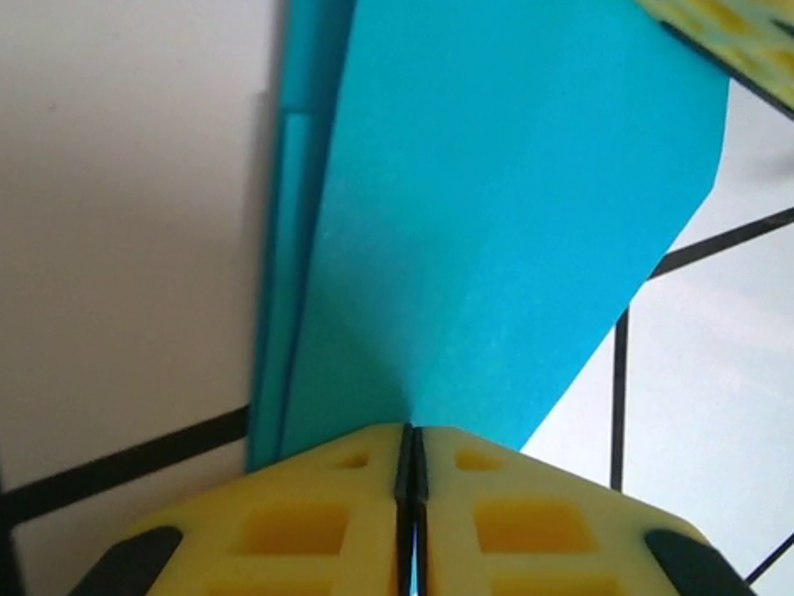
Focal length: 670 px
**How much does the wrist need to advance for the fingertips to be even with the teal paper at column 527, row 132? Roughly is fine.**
I'd say 1 in.

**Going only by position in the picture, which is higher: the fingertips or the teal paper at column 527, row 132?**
In the picture, the teal paper at column 527, row 132 appears higher than the fingertips.

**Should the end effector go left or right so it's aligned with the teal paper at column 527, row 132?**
Right, judging by the image.

